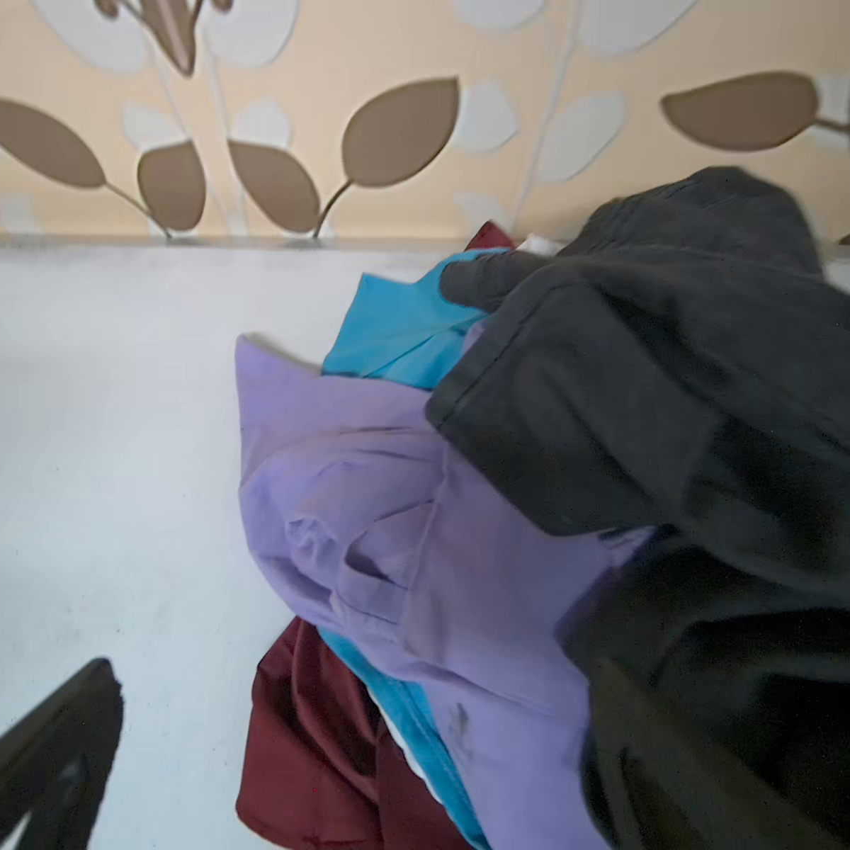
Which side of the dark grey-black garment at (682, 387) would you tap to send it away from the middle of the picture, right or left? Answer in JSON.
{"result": "left"}
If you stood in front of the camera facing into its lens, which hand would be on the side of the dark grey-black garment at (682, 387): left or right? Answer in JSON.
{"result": "left"}
